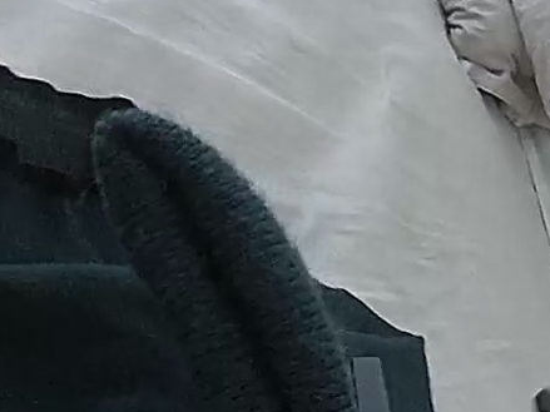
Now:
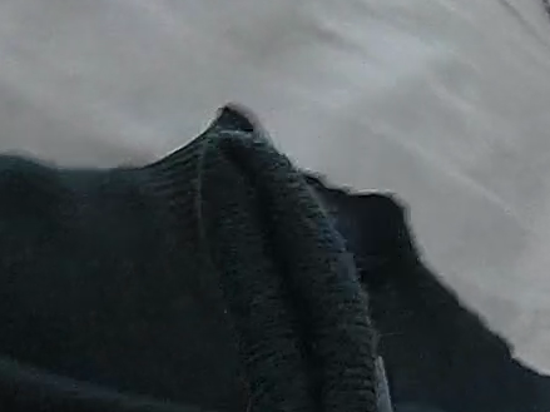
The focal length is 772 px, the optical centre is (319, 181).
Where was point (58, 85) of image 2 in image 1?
out of view
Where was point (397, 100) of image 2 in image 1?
[170, 1]
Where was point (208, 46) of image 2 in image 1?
out of view
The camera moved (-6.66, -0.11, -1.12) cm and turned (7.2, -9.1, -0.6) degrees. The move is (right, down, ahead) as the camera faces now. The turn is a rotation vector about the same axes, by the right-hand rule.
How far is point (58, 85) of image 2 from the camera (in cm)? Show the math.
Same point in image 1: out of view, so can't triangulate
Estimated depth ≈ 25.8 cm
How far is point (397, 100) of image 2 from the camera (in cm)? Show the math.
Same point in image 1: (170, 1)
Lens distortion: too large to triangulate
Estimated depth ≈ 49.6 cm
